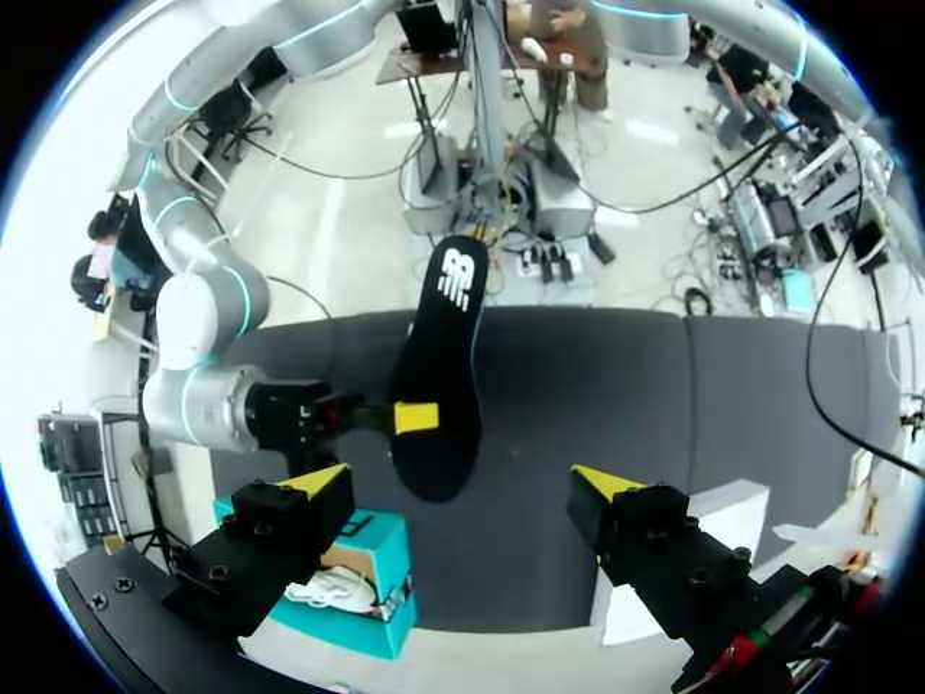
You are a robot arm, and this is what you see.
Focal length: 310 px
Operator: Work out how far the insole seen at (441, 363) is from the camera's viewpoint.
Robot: ~278 millimeters.
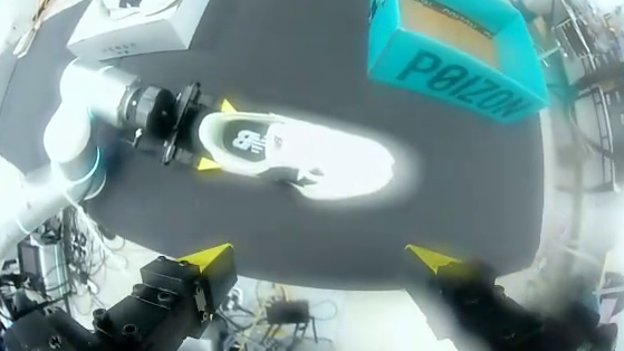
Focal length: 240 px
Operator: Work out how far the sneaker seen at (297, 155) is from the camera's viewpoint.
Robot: ~311 millimeters.
